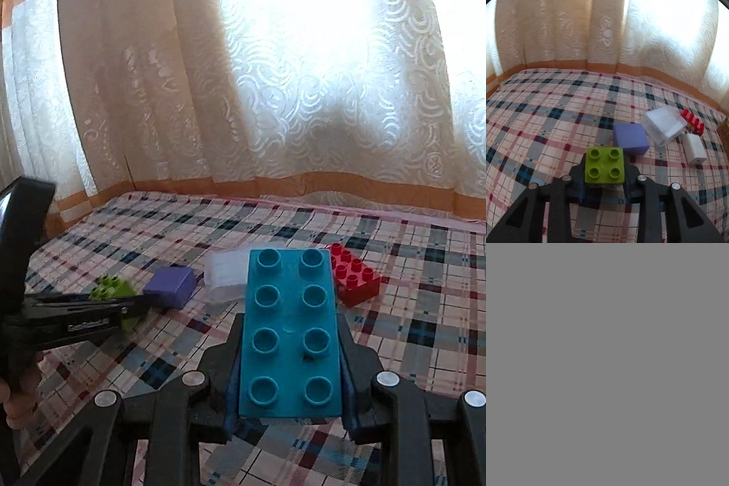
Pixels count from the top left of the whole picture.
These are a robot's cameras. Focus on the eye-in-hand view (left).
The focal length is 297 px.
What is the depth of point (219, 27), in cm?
29.5
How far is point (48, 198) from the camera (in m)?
0.134
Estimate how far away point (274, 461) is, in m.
0.131
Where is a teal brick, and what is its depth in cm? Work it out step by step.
Position in the image: (290, 332)
Endpoints: (242, 333), (337, 334)
Apparent size = sqrt((337 - 242)^2 + (334 - 333)^2) = 95 px
Physical size: about 3.1 cm
Depth = focal length * physical size / apparent size = 297 * 3.1 / 95 = 9.7 cm
